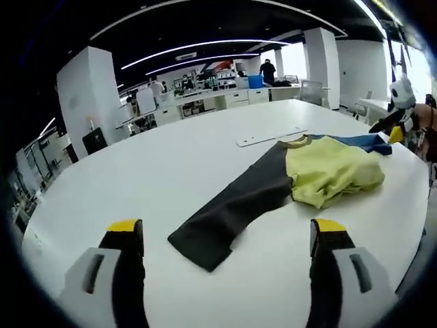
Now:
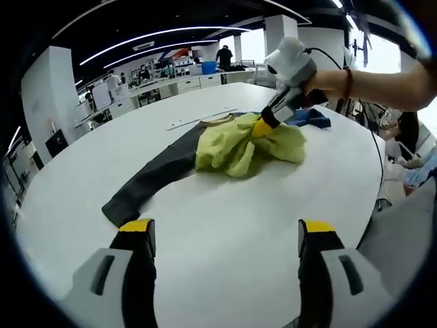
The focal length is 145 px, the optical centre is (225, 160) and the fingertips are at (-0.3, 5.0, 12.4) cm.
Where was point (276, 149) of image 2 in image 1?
[362, 177]
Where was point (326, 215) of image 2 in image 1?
[382, 245]
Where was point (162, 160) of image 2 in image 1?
[252, 185]
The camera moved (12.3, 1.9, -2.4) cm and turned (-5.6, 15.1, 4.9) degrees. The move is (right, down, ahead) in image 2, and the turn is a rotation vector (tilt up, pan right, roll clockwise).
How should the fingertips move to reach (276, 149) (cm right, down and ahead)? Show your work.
Match in image 1: (362, 177)
Lens distortion: too large to triangulate
Depth by eye ≈ 28.7 cm
Right of the camera ≈ 10.8 cm
Down from the camera ≈ -2.4 cm
From the fingertips = (right, down, depth) − fingertips = (10.8, -2.4, 28.7) − (-0.3, 5.0, 12.4) = (11.1, -7.4, 16.3) cm
Between the fingers? no
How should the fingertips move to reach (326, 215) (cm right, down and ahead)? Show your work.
Match in image 1: (382, 245)
Lens distortion: too large to triangulate
Depth by eye ≈ 18.7 cm
Right of the camera ≈ 17.3 cm
Down from the camera ≈ 9.3 cm
From the fingertips = (right, down, depth) − fingertips = (17.3, 9.3, 18.7) − (-0.3, 5.0, 12.4) = (17.6, 4.3, 6.3) cm
Between the fingers? no
